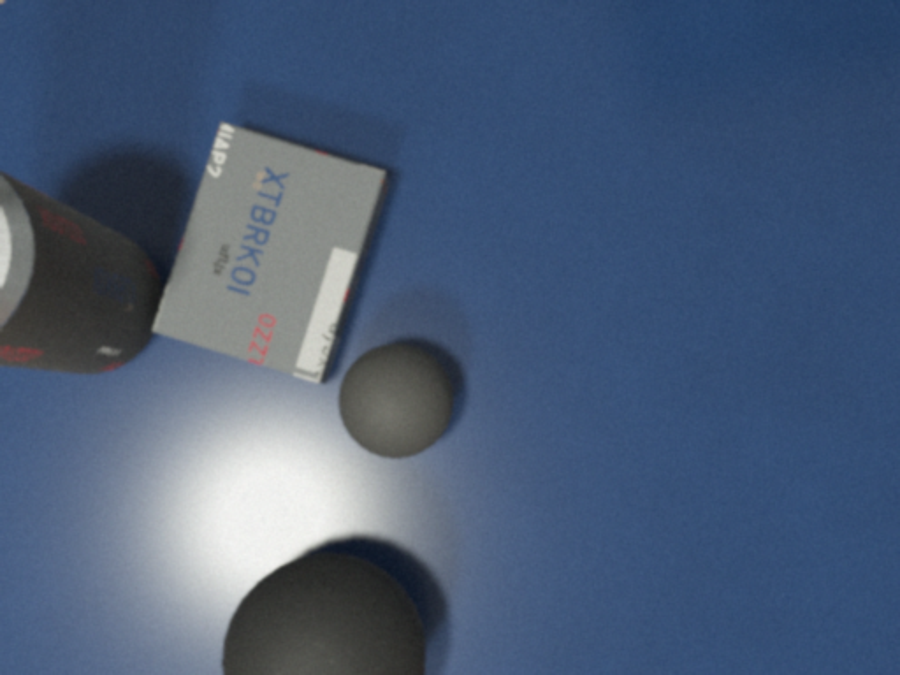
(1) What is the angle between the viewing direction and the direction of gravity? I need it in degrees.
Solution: approximately 4°
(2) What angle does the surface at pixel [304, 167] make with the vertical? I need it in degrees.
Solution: approximately 90°
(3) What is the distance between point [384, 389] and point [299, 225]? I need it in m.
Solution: approximately 0.07 m
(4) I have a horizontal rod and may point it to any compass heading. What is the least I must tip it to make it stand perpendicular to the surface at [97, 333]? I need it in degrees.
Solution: approximately 0°
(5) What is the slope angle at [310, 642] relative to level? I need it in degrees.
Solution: approximately 21°
